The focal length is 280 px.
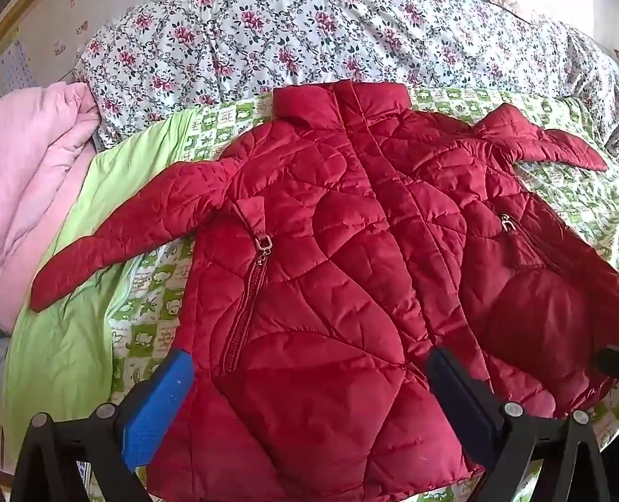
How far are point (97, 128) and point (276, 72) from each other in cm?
48.5

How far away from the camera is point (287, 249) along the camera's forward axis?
1.023 feet

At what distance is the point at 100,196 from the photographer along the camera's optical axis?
1.670ft

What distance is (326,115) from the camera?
1.557ft

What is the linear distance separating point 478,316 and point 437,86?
1.917 ft

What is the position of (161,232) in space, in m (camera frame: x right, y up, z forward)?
(-0.206, 0.028, 0.354)

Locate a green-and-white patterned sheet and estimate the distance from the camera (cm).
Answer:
[151,291], 33.7 cm

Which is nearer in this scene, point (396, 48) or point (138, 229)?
point (138, 229)

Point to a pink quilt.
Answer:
[15, 177]

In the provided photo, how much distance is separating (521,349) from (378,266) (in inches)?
6.67

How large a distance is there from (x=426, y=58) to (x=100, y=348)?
2.684 ft

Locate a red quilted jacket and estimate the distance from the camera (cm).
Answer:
(337, 263), 29.1 cm

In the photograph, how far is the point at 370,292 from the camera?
26.6cm

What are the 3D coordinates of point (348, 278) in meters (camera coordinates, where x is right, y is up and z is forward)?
(0.039, -0.027, 0.279)

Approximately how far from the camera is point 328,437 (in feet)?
0.55

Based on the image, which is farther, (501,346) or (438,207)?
(438,207)

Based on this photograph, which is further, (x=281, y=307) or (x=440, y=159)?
(x=440, y=159)

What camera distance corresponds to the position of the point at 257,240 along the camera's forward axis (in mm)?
328

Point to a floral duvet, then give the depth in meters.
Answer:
[278,32], 0.440 meters

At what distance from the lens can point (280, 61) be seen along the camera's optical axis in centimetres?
49.5

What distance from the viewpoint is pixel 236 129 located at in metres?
0.54
